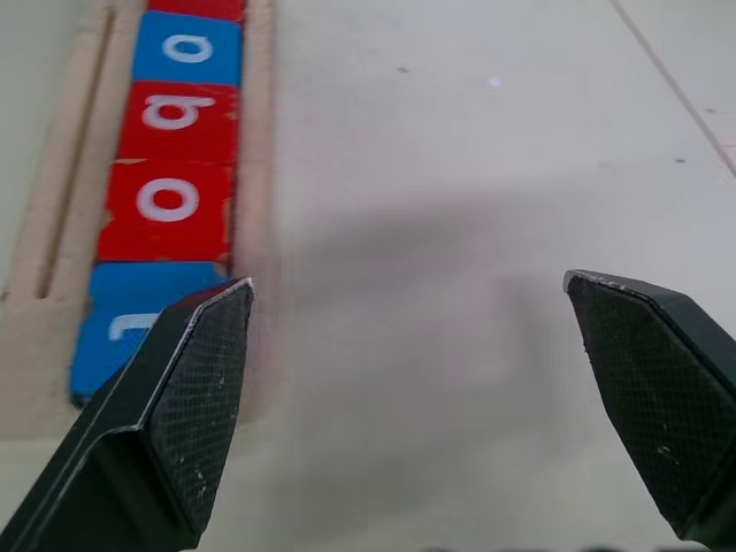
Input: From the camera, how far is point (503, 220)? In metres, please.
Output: 0.136 metres.
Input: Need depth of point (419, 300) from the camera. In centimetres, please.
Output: 12.0 centimetres.
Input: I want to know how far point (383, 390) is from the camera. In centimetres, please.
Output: 10.8 centimetres.
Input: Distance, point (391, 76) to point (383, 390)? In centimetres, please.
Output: 10.9 centimetres.
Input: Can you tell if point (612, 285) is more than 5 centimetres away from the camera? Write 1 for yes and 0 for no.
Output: 1
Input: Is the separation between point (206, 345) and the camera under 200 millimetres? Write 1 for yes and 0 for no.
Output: 1
